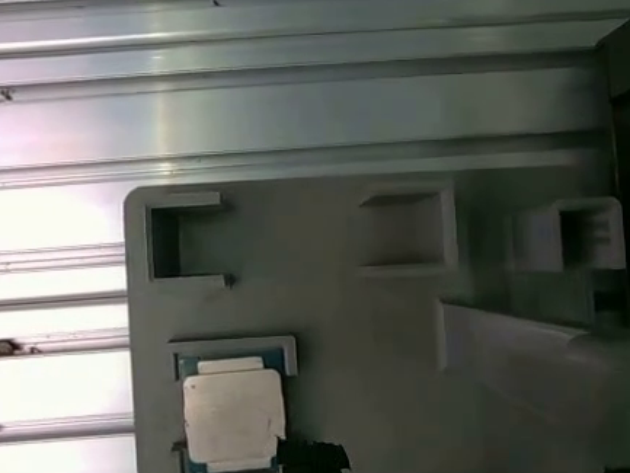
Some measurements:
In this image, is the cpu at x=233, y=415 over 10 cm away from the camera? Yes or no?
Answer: Yes
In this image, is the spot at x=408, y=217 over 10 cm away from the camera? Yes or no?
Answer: Yes
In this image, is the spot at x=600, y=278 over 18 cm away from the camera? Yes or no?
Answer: Yes
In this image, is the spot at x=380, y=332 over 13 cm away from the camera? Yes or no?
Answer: Yes
